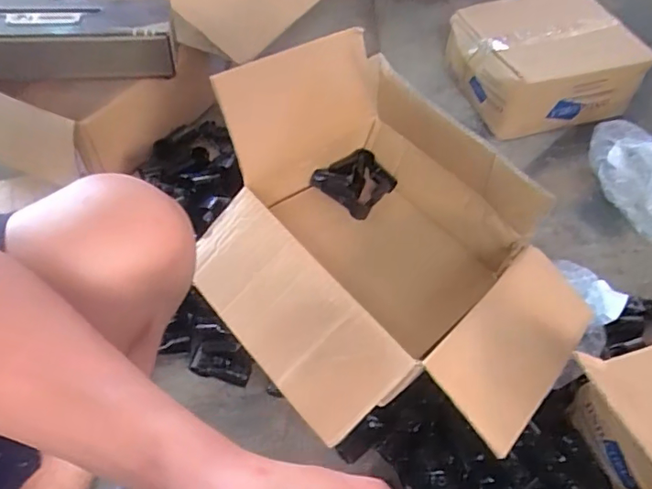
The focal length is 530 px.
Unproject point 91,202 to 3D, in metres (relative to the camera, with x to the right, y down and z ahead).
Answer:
(-0.176, -0.031, 0.396)

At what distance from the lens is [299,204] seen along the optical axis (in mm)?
803

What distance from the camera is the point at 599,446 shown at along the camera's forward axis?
65.6cm

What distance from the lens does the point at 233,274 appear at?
65.6 cm

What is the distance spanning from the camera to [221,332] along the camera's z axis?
735mm

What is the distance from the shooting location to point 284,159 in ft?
2.517

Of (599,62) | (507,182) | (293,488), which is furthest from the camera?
(599,62)

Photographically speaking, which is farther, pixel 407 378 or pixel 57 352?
pixel 407 378

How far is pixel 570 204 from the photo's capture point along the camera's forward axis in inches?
39.69

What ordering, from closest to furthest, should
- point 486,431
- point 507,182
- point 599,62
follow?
point 486,431, point 507,182, point 599,62

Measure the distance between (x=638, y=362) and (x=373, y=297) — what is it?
0.354 m

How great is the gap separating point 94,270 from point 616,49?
110.7 cm

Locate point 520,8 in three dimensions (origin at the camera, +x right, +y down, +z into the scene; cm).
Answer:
(44.4, -53.8, 120.7)

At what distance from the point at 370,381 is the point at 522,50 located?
783mm

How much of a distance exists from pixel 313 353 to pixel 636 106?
1.112 metres

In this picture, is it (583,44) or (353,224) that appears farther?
(583,44)

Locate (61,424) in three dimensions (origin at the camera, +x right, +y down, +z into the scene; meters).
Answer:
(-0.143, 0.097, 0.286)

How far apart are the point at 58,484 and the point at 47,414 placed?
18.4cm

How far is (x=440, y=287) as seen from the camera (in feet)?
2.582

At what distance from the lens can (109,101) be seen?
895mm

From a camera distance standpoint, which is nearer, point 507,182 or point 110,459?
point 110,459

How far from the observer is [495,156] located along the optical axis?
25.66 inches

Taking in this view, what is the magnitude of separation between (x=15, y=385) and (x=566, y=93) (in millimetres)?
1080
